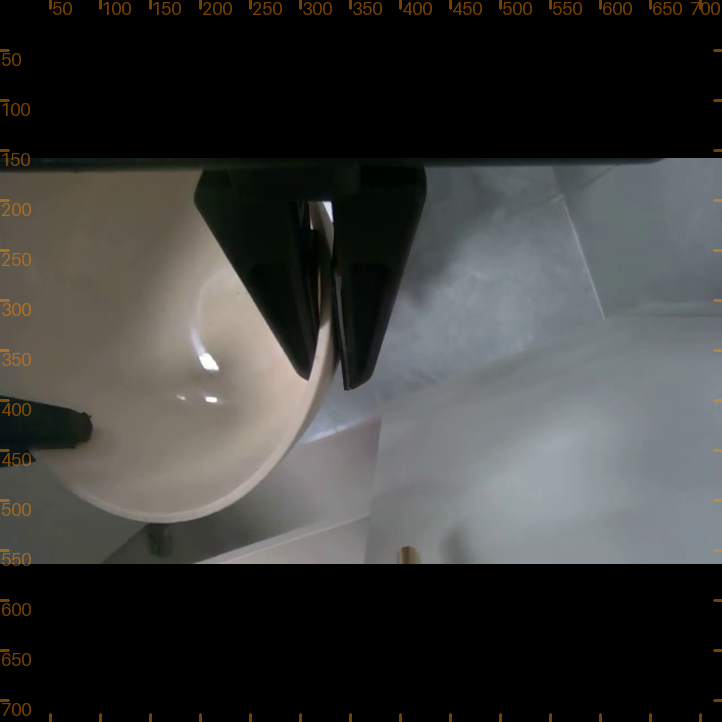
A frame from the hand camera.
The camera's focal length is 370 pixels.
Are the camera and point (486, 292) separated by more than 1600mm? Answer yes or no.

no

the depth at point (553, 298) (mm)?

670

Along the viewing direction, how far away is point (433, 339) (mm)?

708

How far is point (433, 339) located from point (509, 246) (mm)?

216

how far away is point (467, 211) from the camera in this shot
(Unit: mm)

683

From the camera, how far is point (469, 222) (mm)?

684

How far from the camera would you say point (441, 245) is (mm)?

696

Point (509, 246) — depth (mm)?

671

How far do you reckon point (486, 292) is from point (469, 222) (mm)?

134

